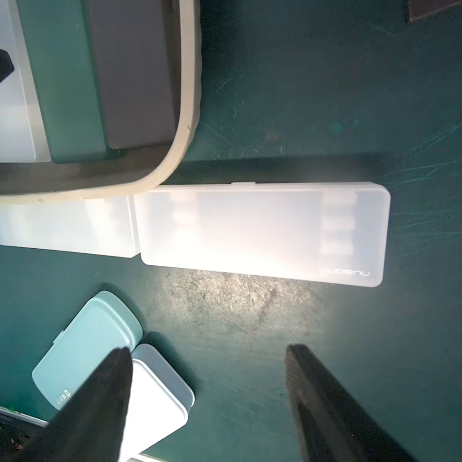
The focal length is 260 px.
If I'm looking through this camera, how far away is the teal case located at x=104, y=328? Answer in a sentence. Seen from the camera, the teal case located at x=104, y=328 lies at a depth of 0.294 metres.
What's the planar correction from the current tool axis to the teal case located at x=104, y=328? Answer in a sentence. To line the gripper up with the teal case located at x=104, y=328 in its own frame, it should move 0.116 metres left and 0.143 metres down.
